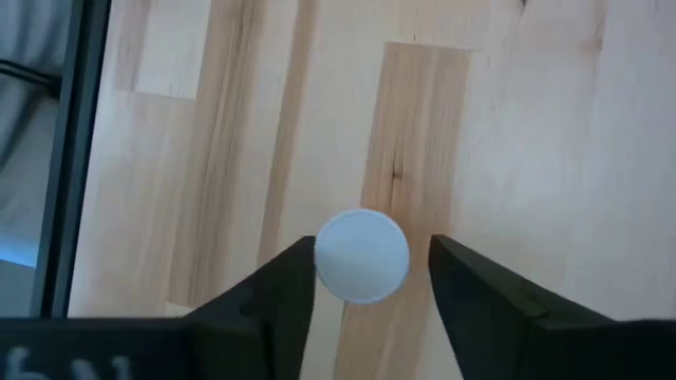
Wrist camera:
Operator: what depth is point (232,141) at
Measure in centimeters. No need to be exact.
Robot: 16
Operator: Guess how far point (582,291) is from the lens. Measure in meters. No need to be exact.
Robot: 0.14
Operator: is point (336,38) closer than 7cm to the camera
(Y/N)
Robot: N
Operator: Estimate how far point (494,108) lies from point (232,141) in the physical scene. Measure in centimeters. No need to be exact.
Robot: 12
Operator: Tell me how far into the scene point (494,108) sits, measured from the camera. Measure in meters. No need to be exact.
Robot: 0.15
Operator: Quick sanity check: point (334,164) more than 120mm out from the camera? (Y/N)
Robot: Y
